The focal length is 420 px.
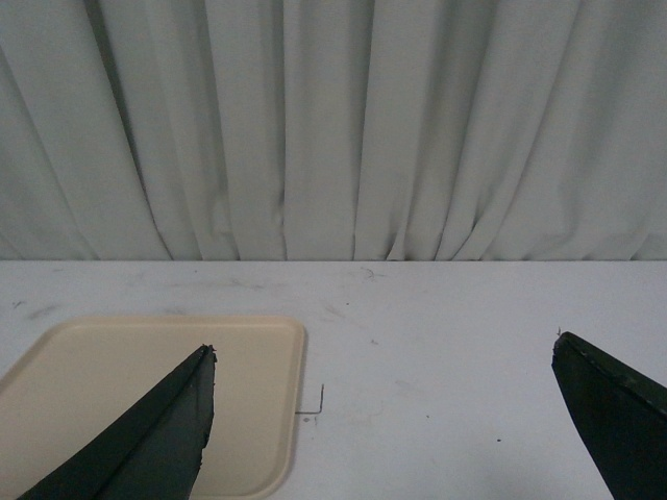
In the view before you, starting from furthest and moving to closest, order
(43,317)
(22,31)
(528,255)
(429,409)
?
(528,255)
(43,317)
(22,31)
(429,409)

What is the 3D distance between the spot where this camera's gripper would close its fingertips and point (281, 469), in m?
0.291

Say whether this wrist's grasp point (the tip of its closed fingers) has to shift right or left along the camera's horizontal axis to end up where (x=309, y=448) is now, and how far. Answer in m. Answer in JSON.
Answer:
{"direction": "left", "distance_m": 0.030}

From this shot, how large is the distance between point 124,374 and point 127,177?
0.845ft

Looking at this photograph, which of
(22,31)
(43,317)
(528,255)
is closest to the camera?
(22,31)

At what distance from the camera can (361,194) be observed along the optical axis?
21.72 inches

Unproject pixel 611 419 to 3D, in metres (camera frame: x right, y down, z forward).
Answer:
(0.053, 0.032, 0.079)

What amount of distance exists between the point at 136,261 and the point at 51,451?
0.325 metres

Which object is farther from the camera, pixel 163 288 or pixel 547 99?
pixel 163 288

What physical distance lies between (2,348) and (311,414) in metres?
0.378

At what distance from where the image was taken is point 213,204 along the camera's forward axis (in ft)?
1.864

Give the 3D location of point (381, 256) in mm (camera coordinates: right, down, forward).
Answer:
(72, 2, 626)

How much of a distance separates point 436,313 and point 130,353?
1.200 ft

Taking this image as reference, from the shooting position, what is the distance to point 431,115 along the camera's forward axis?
1.620ft

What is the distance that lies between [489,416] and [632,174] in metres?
0.369

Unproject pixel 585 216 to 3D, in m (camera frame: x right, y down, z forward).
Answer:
(0.345, -0.054, 0.566)

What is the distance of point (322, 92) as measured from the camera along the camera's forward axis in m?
0.478

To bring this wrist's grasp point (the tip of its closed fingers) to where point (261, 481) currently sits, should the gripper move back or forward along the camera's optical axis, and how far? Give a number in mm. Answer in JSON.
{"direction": "forward", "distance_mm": 239}

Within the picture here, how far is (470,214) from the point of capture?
22.21 inches

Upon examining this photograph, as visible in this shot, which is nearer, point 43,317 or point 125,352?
point 125,352

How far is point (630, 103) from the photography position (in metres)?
0.468

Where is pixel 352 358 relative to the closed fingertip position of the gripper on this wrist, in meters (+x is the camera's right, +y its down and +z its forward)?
(0.012, 0.092, 0.358)

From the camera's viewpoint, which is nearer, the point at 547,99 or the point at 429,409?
the point at 429,409

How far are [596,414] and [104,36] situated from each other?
1.866 ft

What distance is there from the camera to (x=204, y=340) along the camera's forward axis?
0.486 metres

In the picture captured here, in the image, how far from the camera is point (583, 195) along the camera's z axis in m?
0.547

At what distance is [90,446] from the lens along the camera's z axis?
0.071 meters
